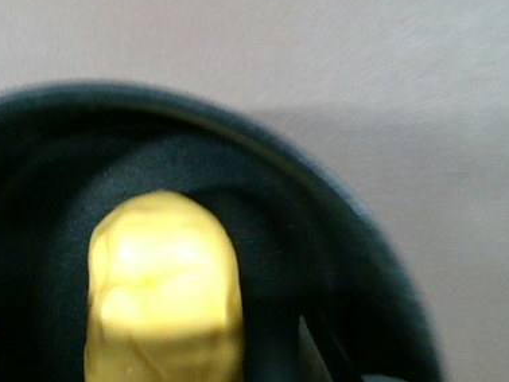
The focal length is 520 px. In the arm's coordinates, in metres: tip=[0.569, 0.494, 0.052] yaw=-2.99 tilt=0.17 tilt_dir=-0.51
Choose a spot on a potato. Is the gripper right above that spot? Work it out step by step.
Potato: at (162, 316)
Where the gripper would land: (146, 326)
Offset right in the picture: about 0.007 m
Offset up in the picture: about 0.008 m
Picture right, in the arm's axes = (cos(yaw), sin(yaw)) = (cos(-2.99), sin(-2.99)) = (-0.989, -0.151)
Picture up, in the arm's axes = (-sin(yaw), cos(yaw)) = (0.151, -0.989)
Move = offset right * picture right + offset up * picture up = 0.007 * (-0.989, -0.151) + 0.008 * (0.151, -0.989) = (-0.006, -0.009) m
Target = tip + move = (0.569, 0.494) + (-0.006, -0.009) = (0.563, 0.485) m
Length of the move = sqrt((-0.006)^2 + (-0.009)^2) = 0.011 m
Lined up (within 0.02 m)? 0.011 < 0.02, so yes
